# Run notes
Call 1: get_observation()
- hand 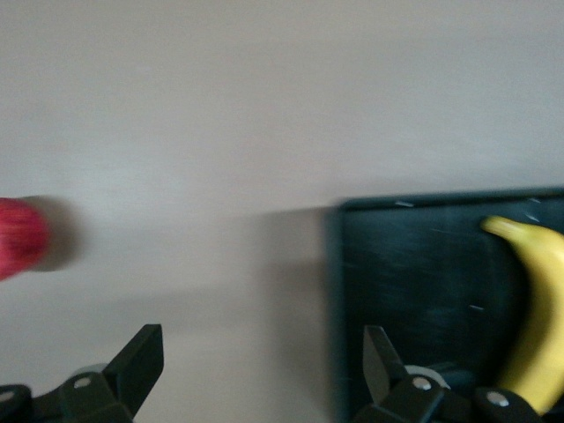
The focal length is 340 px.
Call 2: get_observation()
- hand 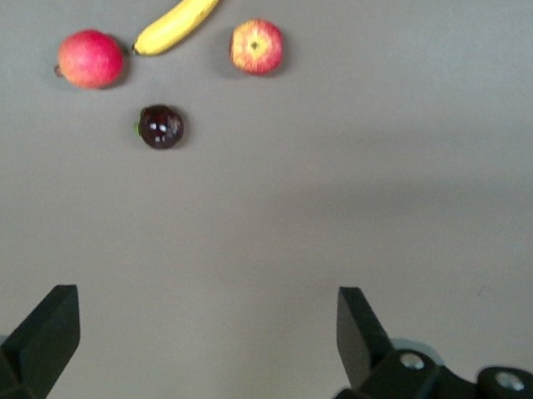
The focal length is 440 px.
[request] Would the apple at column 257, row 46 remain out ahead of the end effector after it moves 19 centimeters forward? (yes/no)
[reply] Yes
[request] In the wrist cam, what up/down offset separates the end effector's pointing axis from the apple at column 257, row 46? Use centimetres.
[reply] Up: 14.8 centimeters
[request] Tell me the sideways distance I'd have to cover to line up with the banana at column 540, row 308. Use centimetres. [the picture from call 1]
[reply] Right: 25.1 centimeters
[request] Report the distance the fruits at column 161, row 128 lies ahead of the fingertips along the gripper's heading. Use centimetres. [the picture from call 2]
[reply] 40.7 centimeters
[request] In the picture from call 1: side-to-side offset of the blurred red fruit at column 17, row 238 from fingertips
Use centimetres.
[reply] Left: 19.5 centimeters
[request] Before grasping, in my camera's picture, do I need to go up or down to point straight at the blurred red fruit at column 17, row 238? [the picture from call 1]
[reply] Up
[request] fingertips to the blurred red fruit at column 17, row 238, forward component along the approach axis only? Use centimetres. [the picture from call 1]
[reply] 9.9 centimeters
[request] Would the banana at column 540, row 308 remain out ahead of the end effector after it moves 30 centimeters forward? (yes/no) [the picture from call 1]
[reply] No
